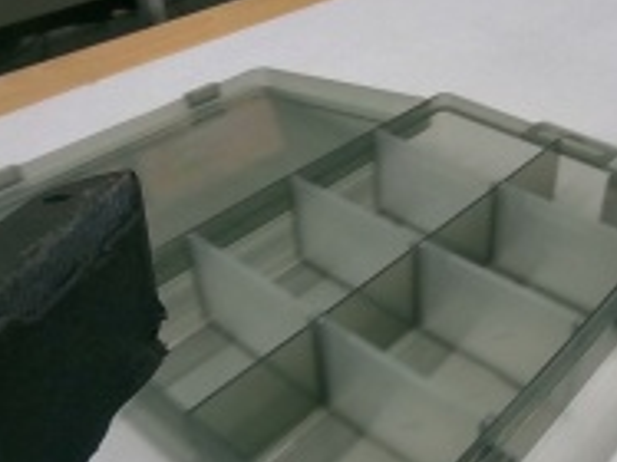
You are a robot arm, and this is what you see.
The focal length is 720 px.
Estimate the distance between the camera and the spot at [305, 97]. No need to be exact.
0.40 metres
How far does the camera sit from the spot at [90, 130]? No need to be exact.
0.42 metres
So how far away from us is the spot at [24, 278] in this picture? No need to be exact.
0.07 metres
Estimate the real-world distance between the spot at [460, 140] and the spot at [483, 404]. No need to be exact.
0.14 metres
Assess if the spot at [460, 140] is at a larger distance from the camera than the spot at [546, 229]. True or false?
true
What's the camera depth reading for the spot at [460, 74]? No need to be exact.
0.45 metres
